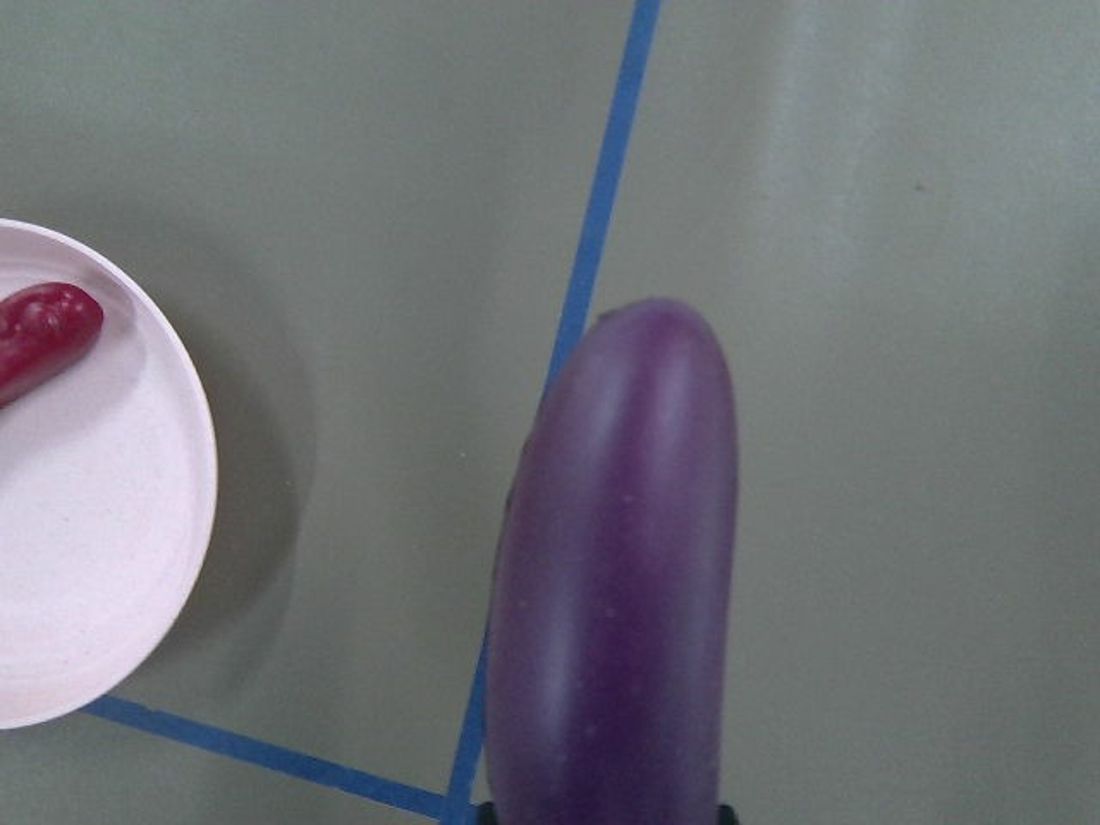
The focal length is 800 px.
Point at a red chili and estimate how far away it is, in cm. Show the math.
Pixel: (52, 322)
Opposite edges: (12, 294), (59, 370)
Size in the image = √((59 − 12)² + (370 − 294)²) = 89 px
Actual size ≈ 3.4 cm
Depth = focal length × actual size / size in the image = 800 × 3.4 / 89 = 30.6 cm
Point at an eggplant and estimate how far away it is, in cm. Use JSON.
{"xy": [605, 666], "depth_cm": 14.1}
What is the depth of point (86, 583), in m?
0.332
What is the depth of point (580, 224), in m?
0.324
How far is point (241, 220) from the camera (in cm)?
33.6
